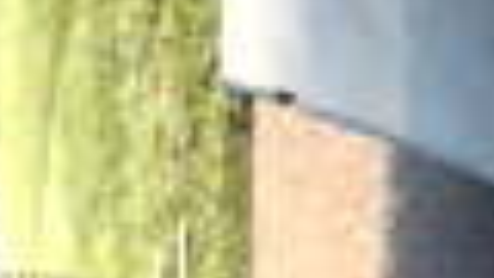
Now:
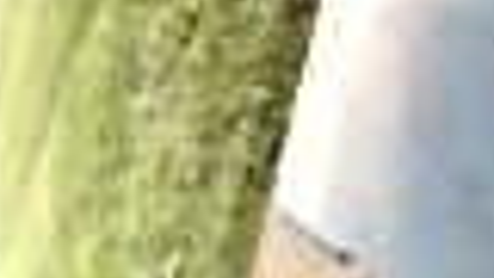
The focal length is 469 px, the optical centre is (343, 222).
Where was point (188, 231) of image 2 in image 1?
[190, 192]
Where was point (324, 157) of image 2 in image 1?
[248, 20]
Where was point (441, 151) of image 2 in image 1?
out of view
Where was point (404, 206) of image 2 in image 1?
[308, 29]
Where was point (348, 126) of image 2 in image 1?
out of view
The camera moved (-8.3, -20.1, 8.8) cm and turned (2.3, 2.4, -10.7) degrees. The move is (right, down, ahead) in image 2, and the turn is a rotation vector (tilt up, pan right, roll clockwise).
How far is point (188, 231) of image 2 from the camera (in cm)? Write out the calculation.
Same point in image 1: (190, 192)
Lens distortion: small
Corrected for the turn = (190, 192) rotated by (-2.3, -2.4, 10.7) degrees = (175, 180)
Parallax in y = 180 − 231 = -51 px
Pixels from centre = 180 − 222 = -42 px
Depth = (focal length × move down − pixels from centre × move ahead) / parallax = (469 × (-20.1) − (-42) × 8.8) / (-51) = (-9426.9 − (-369.6)) / (-51) = -9057.3 / (-51) = 177.6 cm
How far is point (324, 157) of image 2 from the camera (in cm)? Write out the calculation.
Same point in image 1: (248, 20)
Lens distortion: too large to triangulate
Estimated depth ≈ 52.4 cm
